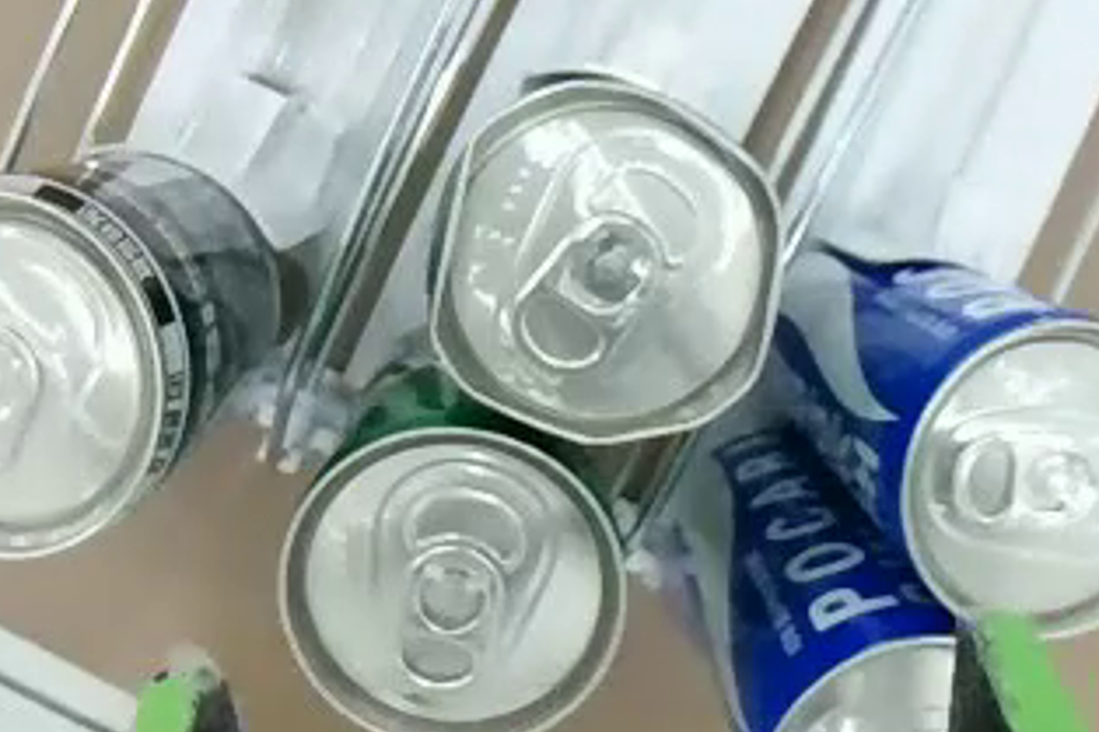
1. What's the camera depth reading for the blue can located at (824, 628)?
roughly 200 mm
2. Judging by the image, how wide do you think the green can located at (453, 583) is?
roughly 51 mm
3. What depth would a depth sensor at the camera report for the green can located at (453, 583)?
roughly 180 mm
